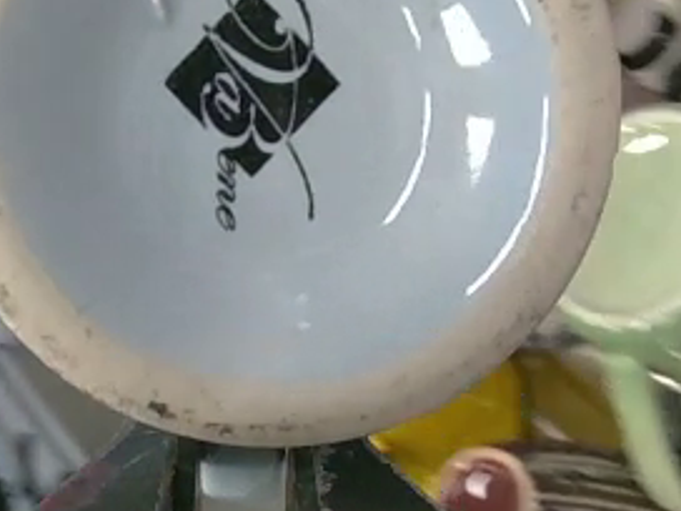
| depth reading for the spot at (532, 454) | 12.7 in |
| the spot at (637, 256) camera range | 12.0 in |
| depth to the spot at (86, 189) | 3.7 in |
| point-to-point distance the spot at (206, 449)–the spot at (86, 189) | 1.2 in |
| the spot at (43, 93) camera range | 3.6 in |
